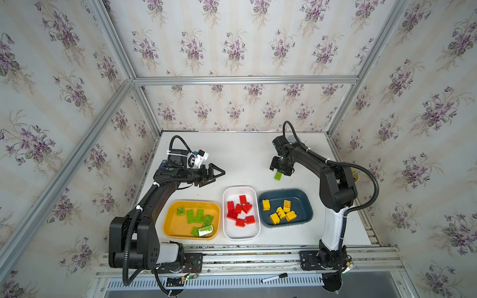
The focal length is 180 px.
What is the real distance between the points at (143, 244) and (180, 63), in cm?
88.1
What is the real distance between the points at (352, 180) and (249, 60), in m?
0.758
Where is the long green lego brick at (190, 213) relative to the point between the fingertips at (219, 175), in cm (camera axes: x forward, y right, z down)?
6.4, -14.5, 18.8
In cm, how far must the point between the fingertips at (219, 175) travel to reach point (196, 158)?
12.6
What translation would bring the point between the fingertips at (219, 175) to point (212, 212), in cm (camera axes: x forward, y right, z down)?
7.6, -4.5, 19.0
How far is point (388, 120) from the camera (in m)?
0.835
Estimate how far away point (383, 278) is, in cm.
72.2
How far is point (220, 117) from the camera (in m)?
1.212
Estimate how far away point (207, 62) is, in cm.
96.7
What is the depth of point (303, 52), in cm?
92.4
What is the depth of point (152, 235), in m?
0.426
